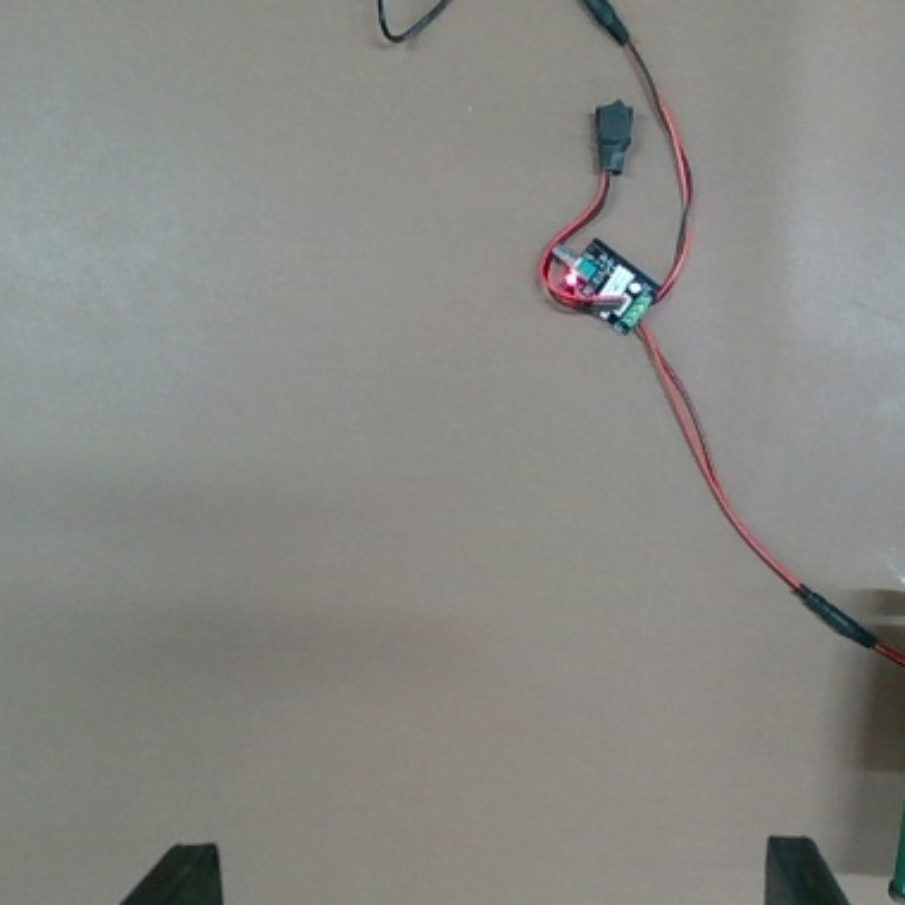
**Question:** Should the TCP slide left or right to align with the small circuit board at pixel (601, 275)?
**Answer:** right

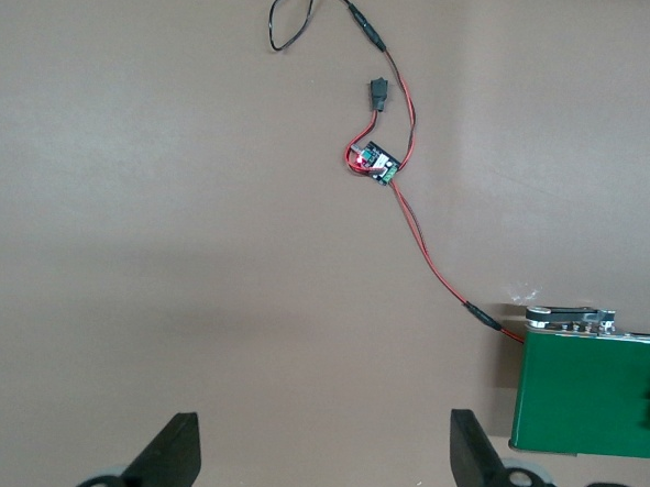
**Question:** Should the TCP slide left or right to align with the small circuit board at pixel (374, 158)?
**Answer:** right

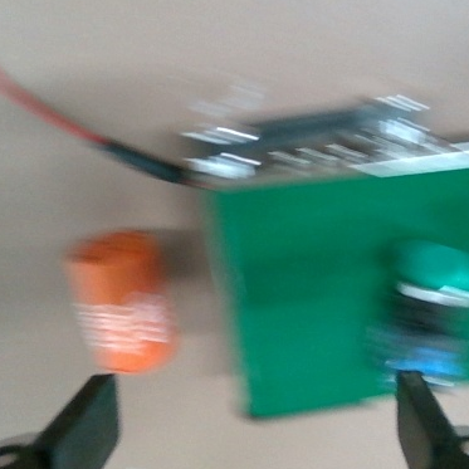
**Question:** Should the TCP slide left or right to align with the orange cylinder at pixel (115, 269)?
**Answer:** left

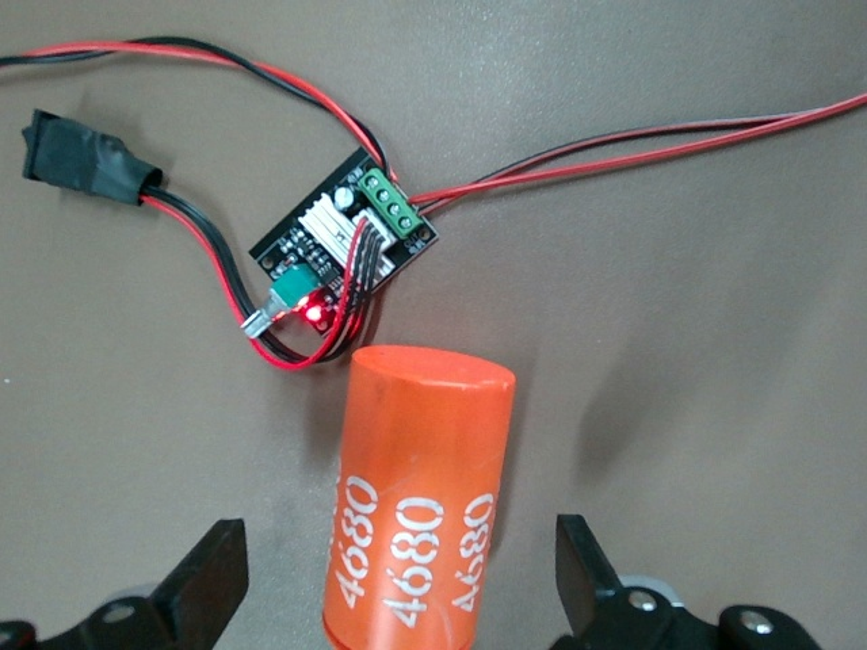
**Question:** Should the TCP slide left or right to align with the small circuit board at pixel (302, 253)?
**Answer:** left

